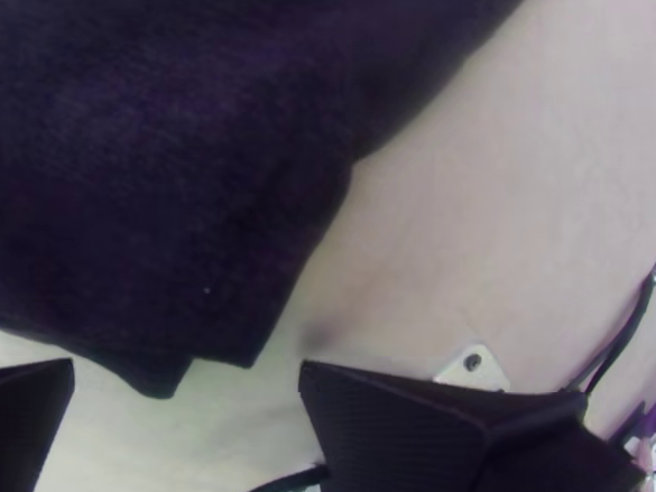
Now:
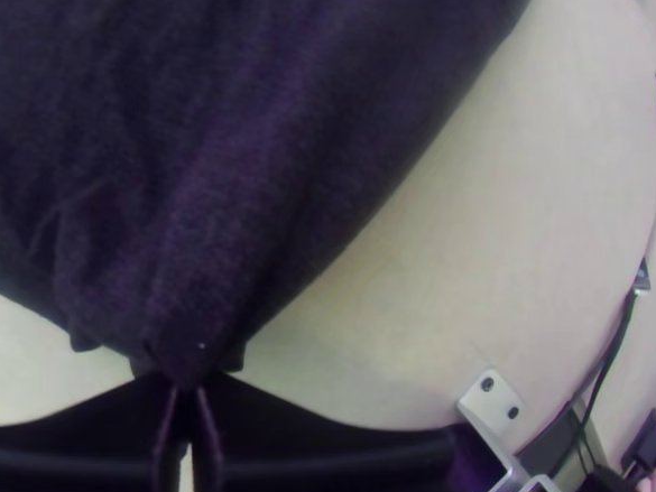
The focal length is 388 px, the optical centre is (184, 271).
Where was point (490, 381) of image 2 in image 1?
[476, 358]
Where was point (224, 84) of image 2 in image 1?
out of view
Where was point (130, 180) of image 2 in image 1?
out of view
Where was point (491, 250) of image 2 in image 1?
[500, 191]
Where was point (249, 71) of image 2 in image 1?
out of view
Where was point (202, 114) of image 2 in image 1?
out of view
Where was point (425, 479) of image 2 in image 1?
on the gripper
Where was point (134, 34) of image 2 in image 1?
out of view
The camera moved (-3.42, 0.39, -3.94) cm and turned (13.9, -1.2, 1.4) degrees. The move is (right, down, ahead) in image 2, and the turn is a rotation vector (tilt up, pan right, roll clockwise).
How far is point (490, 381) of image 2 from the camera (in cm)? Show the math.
In image 1: (476, 358)
Lens distortion: too large to triangulate
Estimated depth ≈ 14.6 cm
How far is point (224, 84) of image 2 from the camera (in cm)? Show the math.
In image 1: out of view, so can't triangulate
Estimated depth ≈ 12.4 cm
